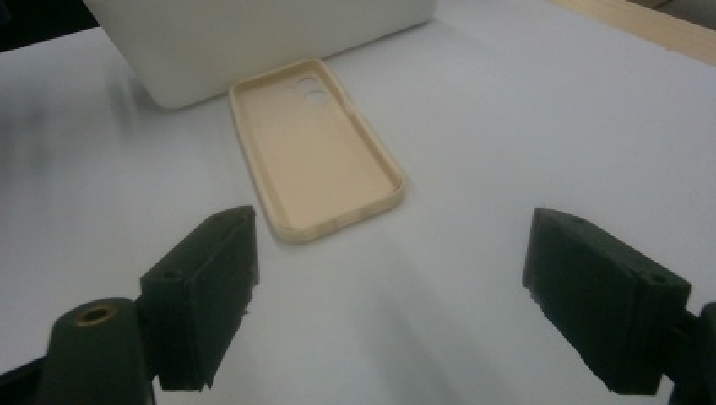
**Checking: how far is the spot at (178, 43) from my camera right now, in m? No need to be exact. Number only.**
0.26

**How far away does the spot at (90, 215) sit from the point where this was shot, in m? No need to be exact. Number only.**
0.23

**Quick one: the spot at (568, 70) nearer the lens than the spot at (439, 367)? Reply YES or NO.**
NO

